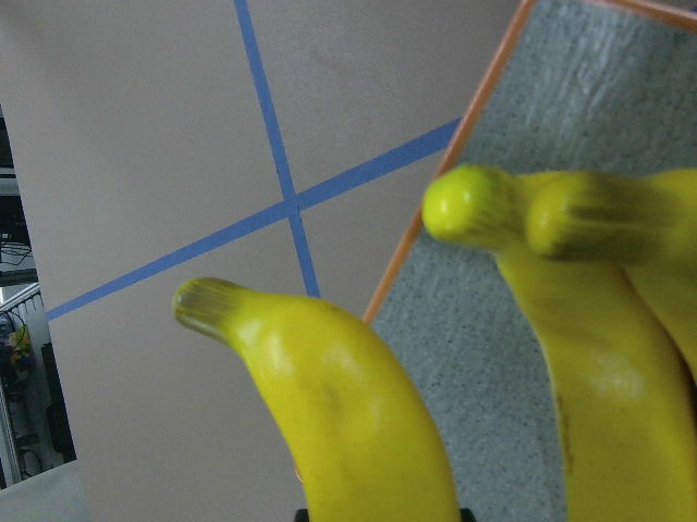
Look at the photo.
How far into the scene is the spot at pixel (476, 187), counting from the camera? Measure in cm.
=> approx. 9.5 centimetres
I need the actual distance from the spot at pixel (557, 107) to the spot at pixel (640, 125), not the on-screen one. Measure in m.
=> approx. 0.022 metres
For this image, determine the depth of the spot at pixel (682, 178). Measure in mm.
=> approx. 98 millimetres
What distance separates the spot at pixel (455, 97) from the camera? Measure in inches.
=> approx. 8.8 inches
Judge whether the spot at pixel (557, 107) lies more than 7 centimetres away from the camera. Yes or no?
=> yes
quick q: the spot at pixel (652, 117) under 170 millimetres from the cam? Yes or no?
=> yes
